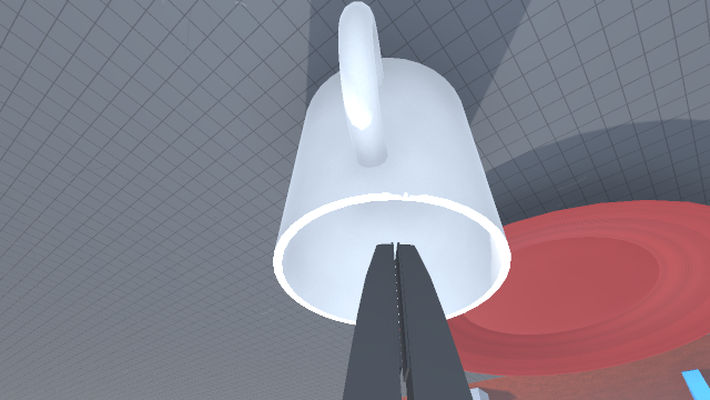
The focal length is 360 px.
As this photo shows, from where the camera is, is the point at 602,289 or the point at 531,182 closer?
the point at 531,182

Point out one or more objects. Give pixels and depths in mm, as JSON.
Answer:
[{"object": "plate", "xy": [592, 290], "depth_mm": 284}, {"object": "mug", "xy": [406, 171], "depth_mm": 108}]

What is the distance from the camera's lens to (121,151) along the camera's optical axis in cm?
20.5

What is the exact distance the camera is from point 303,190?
12.1cm

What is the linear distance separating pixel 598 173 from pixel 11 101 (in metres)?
0.315

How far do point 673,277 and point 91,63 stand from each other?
38.5 cm

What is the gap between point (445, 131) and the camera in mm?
130

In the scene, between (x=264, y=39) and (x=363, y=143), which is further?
(x=264, y=39)

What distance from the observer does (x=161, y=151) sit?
0.204 m

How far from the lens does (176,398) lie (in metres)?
0.534

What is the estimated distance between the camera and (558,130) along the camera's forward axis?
7.33 inches

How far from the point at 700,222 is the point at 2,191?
0.421m

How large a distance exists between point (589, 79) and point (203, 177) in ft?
0.684

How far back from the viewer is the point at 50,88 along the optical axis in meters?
0.178

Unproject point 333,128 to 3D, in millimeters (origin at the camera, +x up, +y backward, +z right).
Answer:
(26, -134, -8)

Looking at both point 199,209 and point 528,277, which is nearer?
point 199,209

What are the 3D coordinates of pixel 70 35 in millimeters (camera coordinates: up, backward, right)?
(72, -159, -125)

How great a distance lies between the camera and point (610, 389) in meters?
2.143
